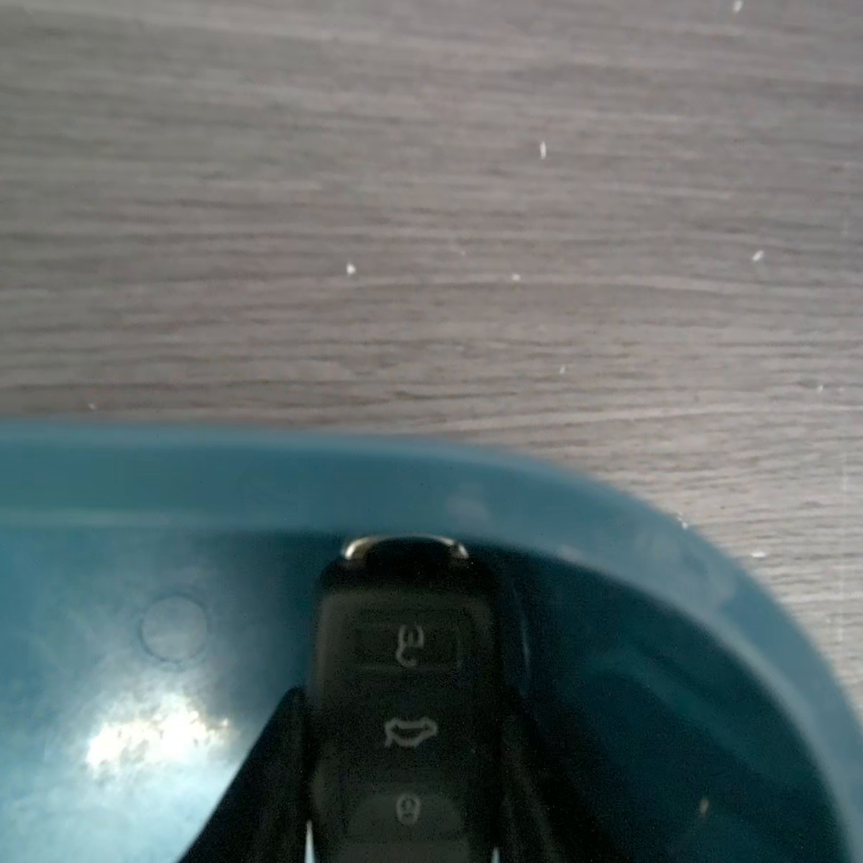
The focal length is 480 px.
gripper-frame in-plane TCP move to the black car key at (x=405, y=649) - left 0.3 cm / up 2.5 cm
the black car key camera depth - 7.7 cm
